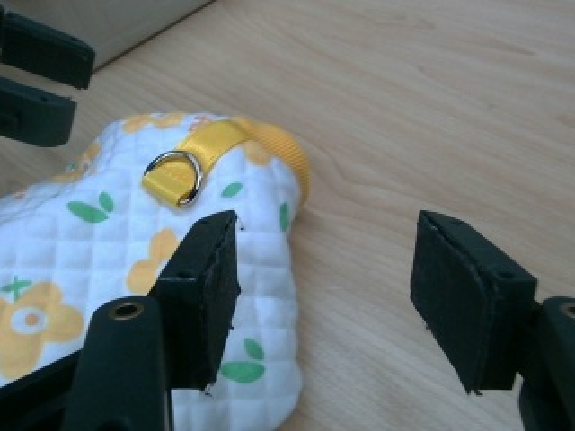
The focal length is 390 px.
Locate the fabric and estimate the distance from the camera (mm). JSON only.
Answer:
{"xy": [92, 261], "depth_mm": 132}

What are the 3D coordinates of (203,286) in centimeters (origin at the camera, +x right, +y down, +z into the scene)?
(-1.5, 1.3, 7.0)

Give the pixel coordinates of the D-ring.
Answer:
[175,178]

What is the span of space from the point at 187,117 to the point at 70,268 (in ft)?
0.25

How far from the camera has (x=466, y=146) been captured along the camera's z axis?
213 millimetres

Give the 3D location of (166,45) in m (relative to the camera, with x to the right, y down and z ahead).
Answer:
(-0.100, -0.141, 0.323)

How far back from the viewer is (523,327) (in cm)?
6.9

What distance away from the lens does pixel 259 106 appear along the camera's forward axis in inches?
10.16

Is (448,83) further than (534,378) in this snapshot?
Yes

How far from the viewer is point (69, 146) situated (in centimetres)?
26.1

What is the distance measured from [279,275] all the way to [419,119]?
150 mm

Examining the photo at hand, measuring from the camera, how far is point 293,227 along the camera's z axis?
0.20m

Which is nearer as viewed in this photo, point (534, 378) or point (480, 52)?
point (534, 378)

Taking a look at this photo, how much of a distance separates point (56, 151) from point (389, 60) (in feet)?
0.77

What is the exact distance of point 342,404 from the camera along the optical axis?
14.6 cm

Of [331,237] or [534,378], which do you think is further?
[331,237]

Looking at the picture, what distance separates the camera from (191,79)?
0.29 meters

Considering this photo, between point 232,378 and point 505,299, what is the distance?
0.271 ft

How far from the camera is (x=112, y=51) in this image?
0.31 m
